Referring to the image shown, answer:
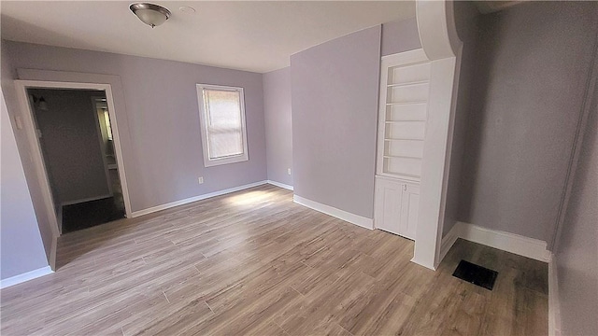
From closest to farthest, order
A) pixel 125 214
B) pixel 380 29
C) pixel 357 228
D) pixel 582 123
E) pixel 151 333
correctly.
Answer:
pixel 151 333, pixel 582 123, pixel 380 29, pixel 357 228, pixel 125 214

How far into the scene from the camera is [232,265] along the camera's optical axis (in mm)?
2447

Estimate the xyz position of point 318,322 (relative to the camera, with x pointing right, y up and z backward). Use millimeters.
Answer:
(143, -1157, -1728)

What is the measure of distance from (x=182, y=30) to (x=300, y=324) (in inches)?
124

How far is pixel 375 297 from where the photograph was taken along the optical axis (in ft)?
6.40

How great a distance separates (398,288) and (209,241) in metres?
2.22

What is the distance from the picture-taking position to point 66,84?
9.93 ft

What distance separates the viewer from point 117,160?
3.54 m

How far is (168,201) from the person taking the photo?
411cm

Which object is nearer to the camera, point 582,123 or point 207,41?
point 582,123

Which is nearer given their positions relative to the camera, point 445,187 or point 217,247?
point 445,187

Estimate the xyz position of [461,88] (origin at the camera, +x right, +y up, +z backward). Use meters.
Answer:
(1.52, 0.75, -2.16)

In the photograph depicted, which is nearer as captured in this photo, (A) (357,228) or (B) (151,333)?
(B) (151,333)

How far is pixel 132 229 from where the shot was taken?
3340 millimetres

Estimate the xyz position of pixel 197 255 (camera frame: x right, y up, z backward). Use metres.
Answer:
(-1.16, -1.00, -2.65)

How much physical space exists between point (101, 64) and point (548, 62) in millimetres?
5234

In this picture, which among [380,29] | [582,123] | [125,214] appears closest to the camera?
[582,123]

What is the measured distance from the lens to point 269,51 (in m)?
3.50

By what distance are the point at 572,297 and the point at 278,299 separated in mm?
1948

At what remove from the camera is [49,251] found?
101 inches

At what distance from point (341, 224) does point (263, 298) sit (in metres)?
1.66

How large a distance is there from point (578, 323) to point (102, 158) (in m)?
6.67

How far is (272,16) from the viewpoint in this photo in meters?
2.30
